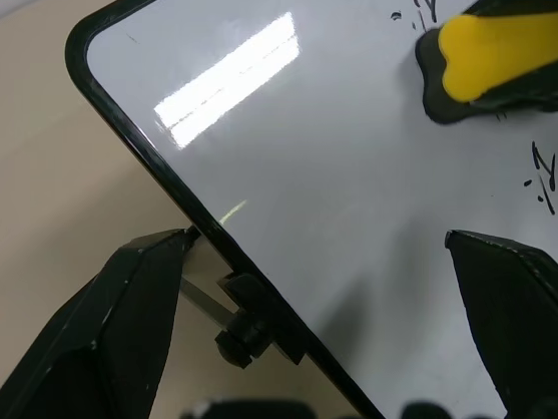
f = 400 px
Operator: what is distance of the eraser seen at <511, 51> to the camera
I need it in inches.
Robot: 5.0 in.
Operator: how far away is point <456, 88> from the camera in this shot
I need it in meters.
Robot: 0.124 m.
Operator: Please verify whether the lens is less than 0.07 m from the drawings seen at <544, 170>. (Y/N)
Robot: N.
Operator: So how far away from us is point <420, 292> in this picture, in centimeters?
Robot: 11.7 cm.
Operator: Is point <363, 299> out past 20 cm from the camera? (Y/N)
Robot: N.
